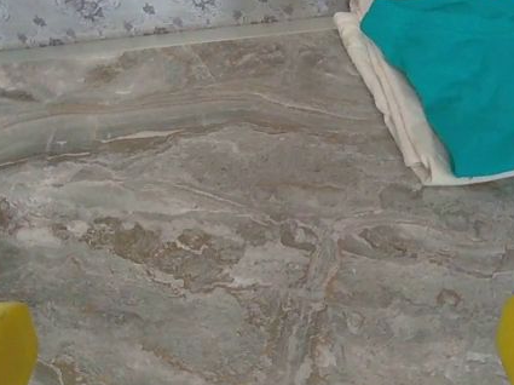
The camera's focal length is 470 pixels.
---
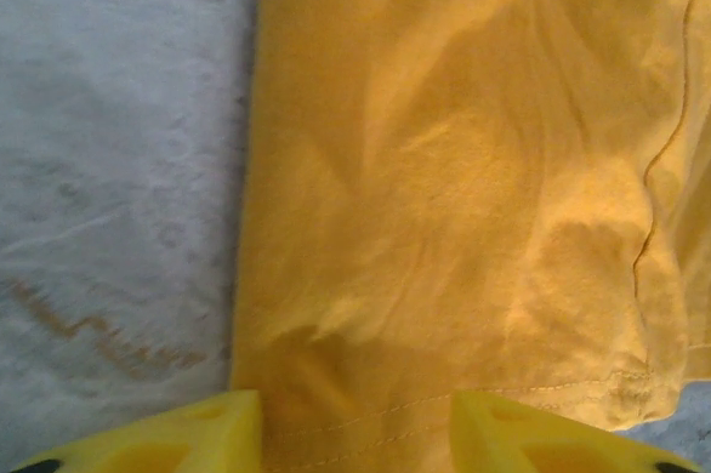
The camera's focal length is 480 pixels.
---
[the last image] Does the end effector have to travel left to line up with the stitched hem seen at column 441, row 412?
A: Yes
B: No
B: No
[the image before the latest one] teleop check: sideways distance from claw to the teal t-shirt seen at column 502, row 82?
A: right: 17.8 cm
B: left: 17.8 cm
A: right: 17.8 cm
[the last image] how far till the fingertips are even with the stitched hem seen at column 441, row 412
1.4 cm
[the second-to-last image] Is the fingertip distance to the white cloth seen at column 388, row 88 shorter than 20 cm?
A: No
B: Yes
A: No
